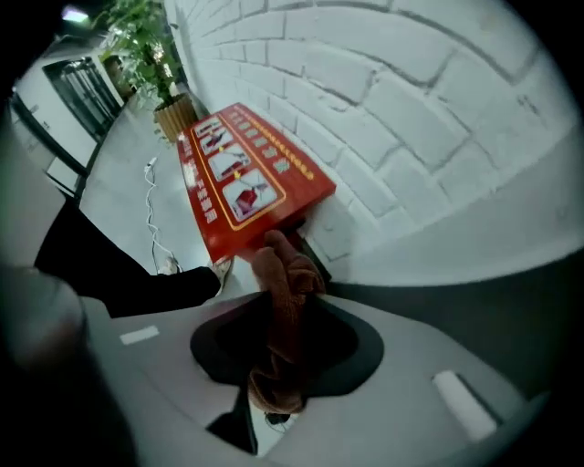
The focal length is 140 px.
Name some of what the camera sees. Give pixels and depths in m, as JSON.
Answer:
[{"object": "cloth", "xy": [285, 283], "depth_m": 0.098}]

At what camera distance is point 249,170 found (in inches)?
7.35

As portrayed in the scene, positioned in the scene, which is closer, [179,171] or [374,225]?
[374,225]

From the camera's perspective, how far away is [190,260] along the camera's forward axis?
668mm

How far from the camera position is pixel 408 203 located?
15.0 centimetres

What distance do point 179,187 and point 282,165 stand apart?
3.496 ft

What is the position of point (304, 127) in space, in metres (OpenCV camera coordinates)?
(0.025, -0.205, 0.234)

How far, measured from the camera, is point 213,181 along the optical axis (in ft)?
0.603

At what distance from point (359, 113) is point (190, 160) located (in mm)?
283

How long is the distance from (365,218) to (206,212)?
0.263 m

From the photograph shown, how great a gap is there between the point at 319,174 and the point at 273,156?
77 mm

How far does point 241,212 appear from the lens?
16.7cm

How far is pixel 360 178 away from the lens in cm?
19.9

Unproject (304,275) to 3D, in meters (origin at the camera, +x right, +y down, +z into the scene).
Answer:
(0.010, 0.035, 0.103)

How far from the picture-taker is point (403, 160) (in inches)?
4.93

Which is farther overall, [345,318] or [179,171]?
[179,171]

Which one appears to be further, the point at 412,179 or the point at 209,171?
the point at 209,171

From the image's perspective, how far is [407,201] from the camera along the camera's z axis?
14.9cm
